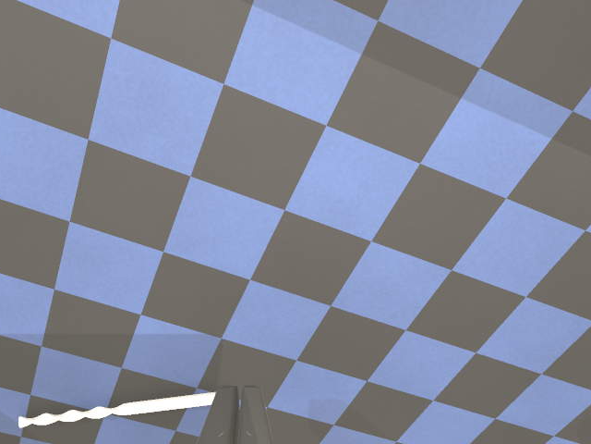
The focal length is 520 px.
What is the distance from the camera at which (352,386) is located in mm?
144

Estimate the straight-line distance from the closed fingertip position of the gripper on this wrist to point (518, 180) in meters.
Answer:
0.077

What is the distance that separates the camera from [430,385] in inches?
5.66

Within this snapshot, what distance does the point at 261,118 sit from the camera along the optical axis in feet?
0.329

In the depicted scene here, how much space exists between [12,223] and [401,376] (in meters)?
0.105

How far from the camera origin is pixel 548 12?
90mm

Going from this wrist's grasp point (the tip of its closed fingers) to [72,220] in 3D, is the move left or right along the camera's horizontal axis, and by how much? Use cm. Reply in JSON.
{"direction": "left", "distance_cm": 3.7}

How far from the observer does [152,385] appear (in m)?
0.143

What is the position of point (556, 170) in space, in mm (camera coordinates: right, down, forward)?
(54, -11, 107)

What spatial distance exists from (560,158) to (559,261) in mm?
27

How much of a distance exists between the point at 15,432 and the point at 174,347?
6.4 cm

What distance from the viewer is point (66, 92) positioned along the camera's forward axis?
0.097 metres

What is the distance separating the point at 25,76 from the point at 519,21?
0.090 metres

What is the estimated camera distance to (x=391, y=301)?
0.415 feet

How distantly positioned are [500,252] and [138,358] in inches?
3.75

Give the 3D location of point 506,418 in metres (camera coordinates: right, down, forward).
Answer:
(0.062, 0.058, 0.152)

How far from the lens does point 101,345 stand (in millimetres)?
134

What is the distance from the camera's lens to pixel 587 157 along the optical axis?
0.346 feet

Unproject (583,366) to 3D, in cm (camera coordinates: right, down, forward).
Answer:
(7.8, 3.9, 14.0)

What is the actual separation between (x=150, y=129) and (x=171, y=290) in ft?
0.137
